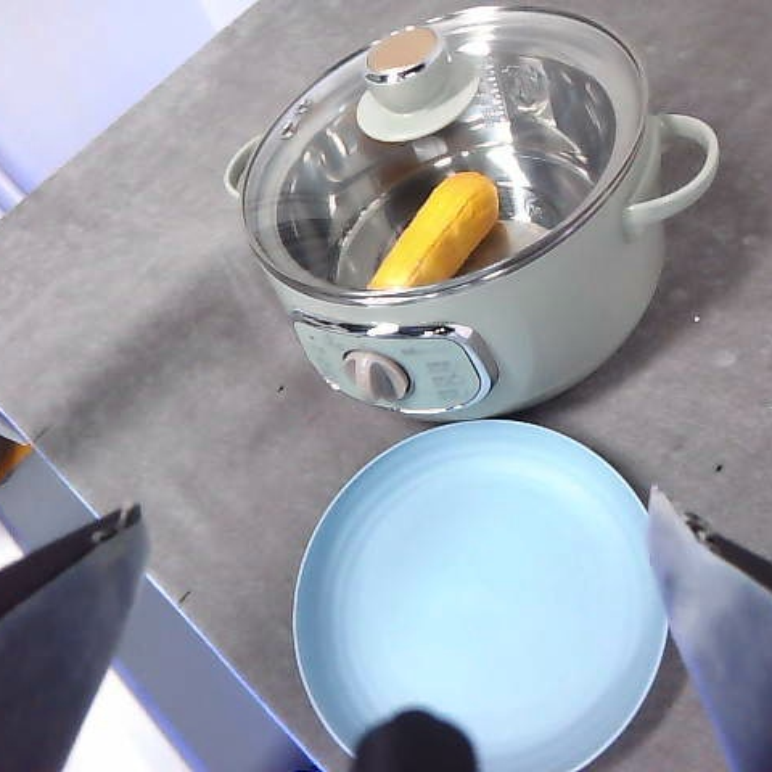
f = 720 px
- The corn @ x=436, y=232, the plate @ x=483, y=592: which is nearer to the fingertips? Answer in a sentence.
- Out of the corn @ x=436, y=232 and the plate @ x=483, y=592, the TCP is closer to the plate.
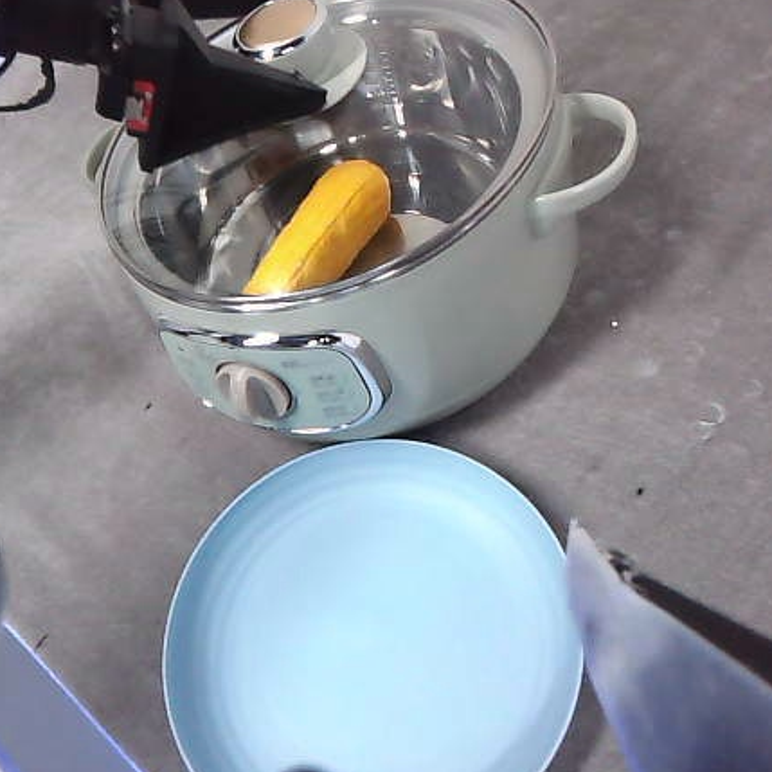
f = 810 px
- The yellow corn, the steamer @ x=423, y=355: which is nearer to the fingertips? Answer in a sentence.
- Out of the yellow corn and the steamer, the TCP is closer to the steamer.
